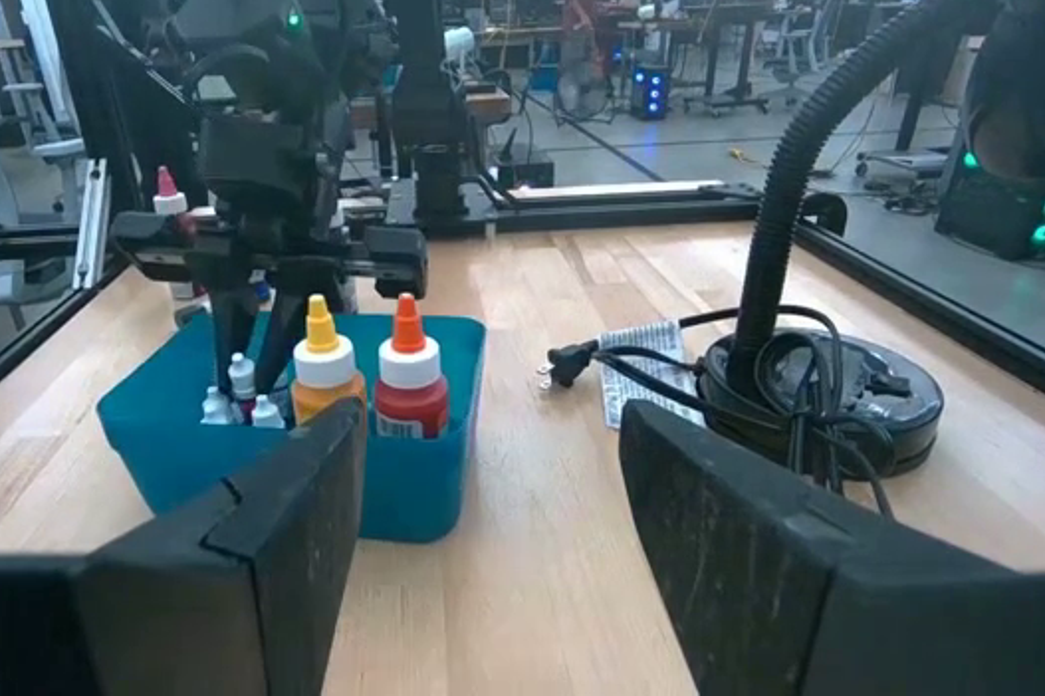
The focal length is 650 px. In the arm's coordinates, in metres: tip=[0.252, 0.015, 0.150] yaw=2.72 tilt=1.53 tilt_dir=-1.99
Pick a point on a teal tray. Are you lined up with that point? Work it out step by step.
Teal tray: at (181, 455)
Going straight down, the gripper lands: below the image
Offset right in the image ~ -0.135 m
Offset up in the image ~ 0.165 m
Image right, in the arm's axes = (cos(yaw), sin(yaw)) = (cos(2.72), sin(2.72)) = (-0.912, 0.409)
Image up, in the arm's axes = (-sin(yaw), cos(yaw)) = (-0.409, -0.912)
Move = offset right * image right + offset up * image up = -0.135 * (-0.912, 0.409) + 0.165 * (-0.409, -0.912) = (0.056, -0.206) m
Target = tip + move = (0.252, 0.015) + (0.056, -0.206) = (0.308, -0.191) m
Distance to move = sqrt(0.056**2 + (-0.206)**2) = 0.213 m
Lined up (within 0.02 m)? 0.213 >= 0.02, so no
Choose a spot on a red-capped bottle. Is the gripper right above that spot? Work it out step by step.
Red-capped bottle: at (411, 395)
Going straight down, the gripper lands: below the image
Offset right in the image ~ -0.024 m
Offset up in the image ~ 0.149 m
Image right, in the arm's axes = (cos(yaw), sin(yaw)) = (cos(2.72), sin(2.72)) = (-0.912, 0.409)
Image up, in the arm's axes = (-sin(yaw), cos(yaw)) = (-0.409, -0.912)
Move = offset right * image right + offset up * image up = -0.024 * (-0.912, 0.409) + 0.149 * (-0.409, -0.912) = (-0.039, -0.146) m
Target = tip + move = (0.252, 0.015) + (-0.039, -0.146) = (0.213, -0.131) m
Distance to move = sqrt((-0.039)**2 + (-0.146)**2) = 0.151 m
Lined up (within 0.02 m)? 0.151 >= 0.02, so no
